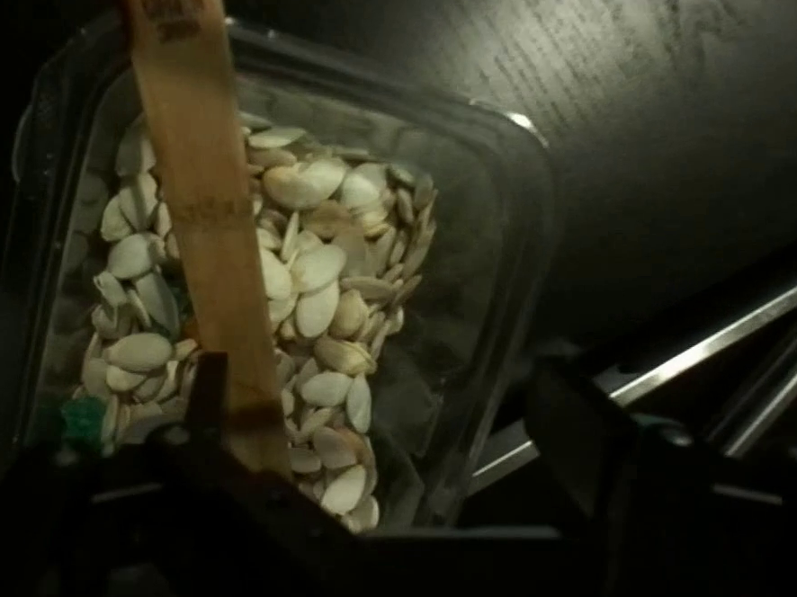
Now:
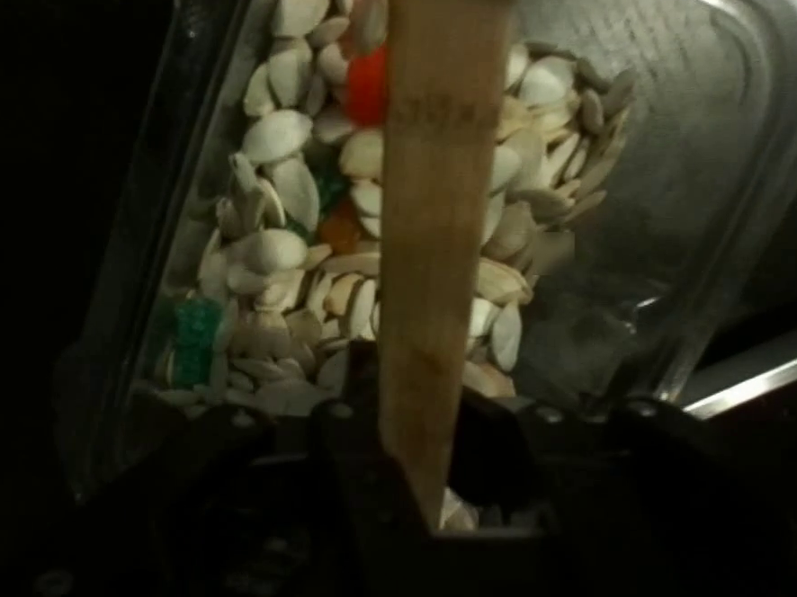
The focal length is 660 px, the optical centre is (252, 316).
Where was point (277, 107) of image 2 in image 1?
[132, 231]
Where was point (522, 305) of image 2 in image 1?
[368, 374]
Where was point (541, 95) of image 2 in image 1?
[359, 198]
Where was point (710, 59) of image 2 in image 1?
[476, 171]
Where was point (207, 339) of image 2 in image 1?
[94, 432]
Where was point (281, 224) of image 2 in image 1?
[147, 327]
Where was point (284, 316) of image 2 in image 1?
[160, 404]
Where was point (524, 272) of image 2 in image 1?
[368, 346]
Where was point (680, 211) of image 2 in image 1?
[471, 295]
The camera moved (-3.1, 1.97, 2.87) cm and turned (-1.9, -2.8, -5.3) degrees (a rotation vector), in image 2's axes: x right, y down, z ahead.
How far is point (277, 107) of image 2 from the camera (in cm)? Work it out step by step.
Match in image 1: (132, 231)
Lens distortion: small
With the camera's turn undone = (132, 231) rotated by (1.9, 2.8, 5.3) degrees = (174, 200)
Disparity in x = 174 - 277 = -103 px
Pixels from centre = 174 - 252 = -78 px
Depth = (focal length * move right - pixels from centre * move ahead) / disparity = (660 * (-3.1) - (-78) * 2.87) / (-103) = (-2046 - (-223.86)) / (-103) = -1822.14 / (-103) = 17.7 cm
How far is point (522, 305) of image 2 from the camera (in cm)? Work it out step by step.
Match in image 1: (368, 374)
Lens distortion: small
With the camera's turn undone = (368, 374) rotated by (1.9, 2.8, 5.3) degrees = (396, 365)
Disparity in x = 396 - 522 = -126 px
Pixels from centre = 396 - 252 = 144 px
Depth = (focal length * move right - pixels from centre * move ahead) / disparity = (660 * (-3.1) - 144 * 2.87) / (-126) = (-2046 - 413.28) / (-126) = -2459.28 / (-126) = 19.5 cm
